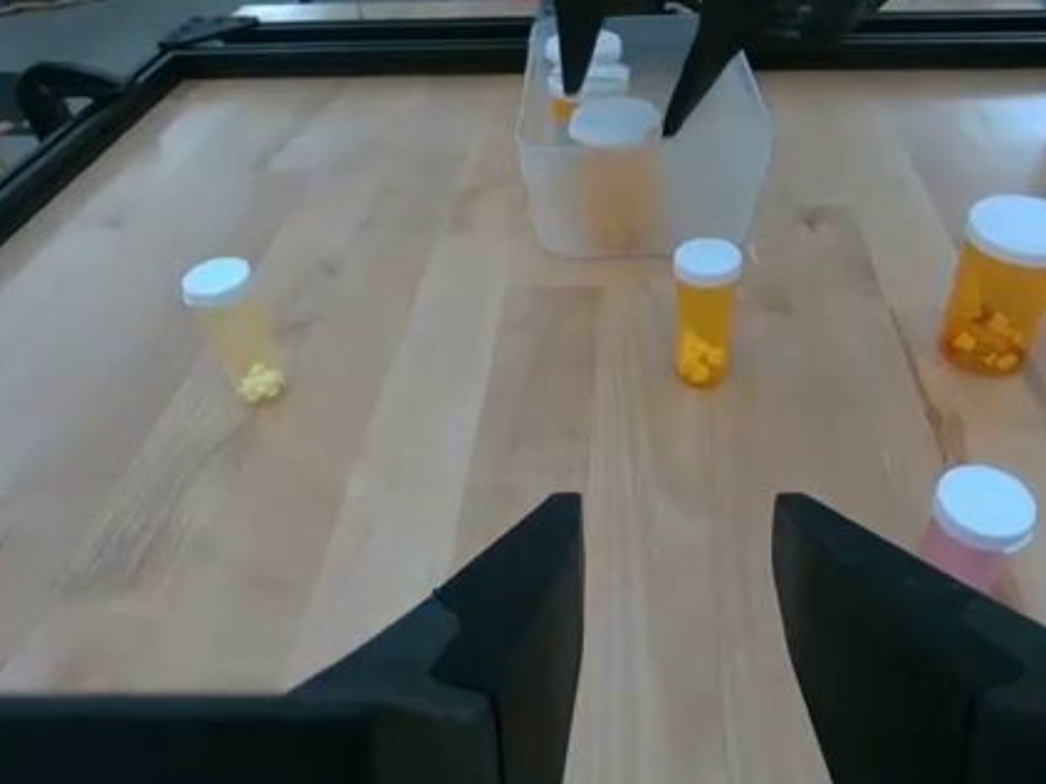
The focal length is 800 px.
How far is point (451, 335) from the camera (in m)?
0.380
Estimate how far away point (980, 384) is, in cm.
34.4
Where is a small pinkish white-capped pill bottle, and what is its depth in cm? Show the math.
Location: (985, 508)
Edges: (934, 502), (1022, 546)
Size in the image = √((1022 - 934)² + (546 - 502)²) = 98 px
Real size ≈ 2.5 cm
Distance = focal length · real size / size in the image = 800 · 2.5 / 98 = 20.4 cm
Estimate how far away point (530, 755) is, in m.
0.073
